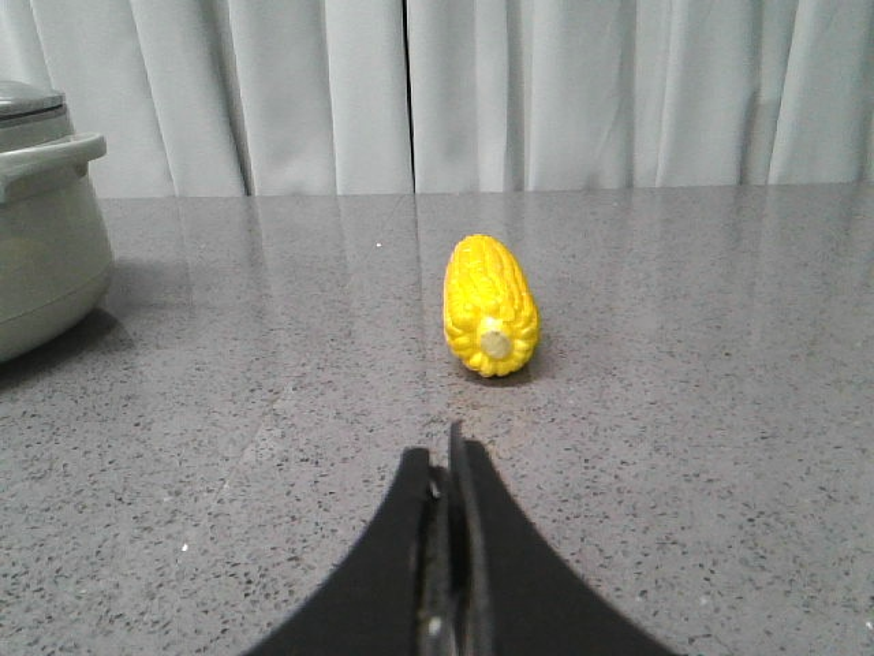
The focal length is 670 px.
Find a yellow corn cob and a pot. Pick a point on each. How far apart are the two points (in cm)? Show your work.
Yellow corn cob: pixel (489, 310), depth ≈ 33.8 cm
Pot: pixel (56, 256), depth ≈ 38.7 cm
Gap in the image plane ≈ 24.5 cm
Depth gap = 38.7 − 33.8 = 4.9 cm
Total distance = √(gap in the image plane² + depth gap²) = √(24.5² + 4.9²) = 25.0 cm
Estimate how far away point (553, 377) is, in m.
0.35
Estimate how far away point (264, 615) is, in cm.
21.8
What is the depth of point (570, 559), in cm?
23.4
